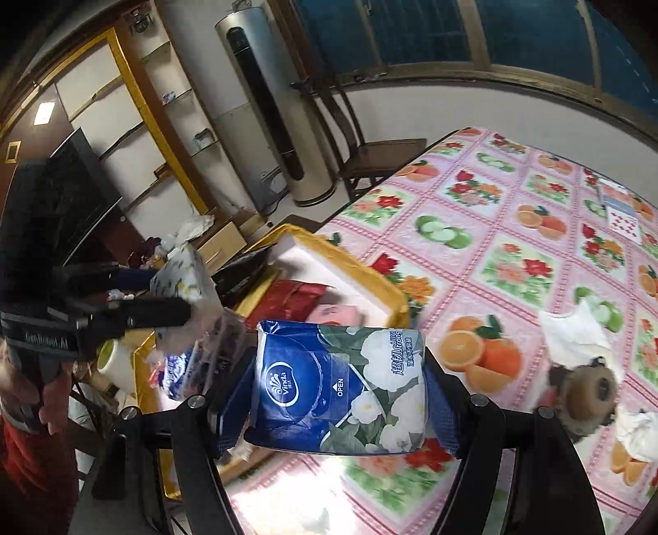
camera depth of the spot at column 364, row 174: 113.1 cm
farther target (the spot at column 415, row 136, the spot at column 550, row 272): The spot at column 415, row 136
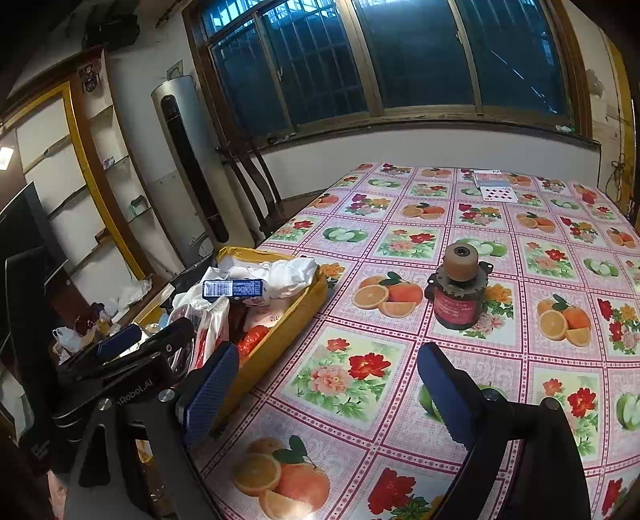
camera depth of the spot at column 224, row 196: 183.1 cm
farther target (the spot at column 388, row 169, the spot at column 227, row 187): The spot at column 227, row 187
